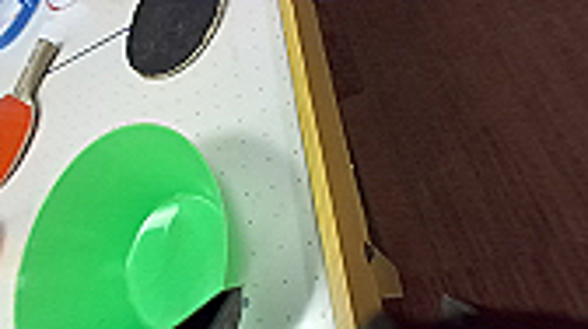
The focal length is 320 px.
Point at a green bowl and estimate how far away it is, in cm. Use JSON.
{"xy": [120, 232], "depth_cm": 28.8}
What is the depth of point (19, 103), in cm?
47.5
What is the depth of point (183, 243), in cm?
27.7
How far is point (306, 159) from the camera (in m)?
0.24
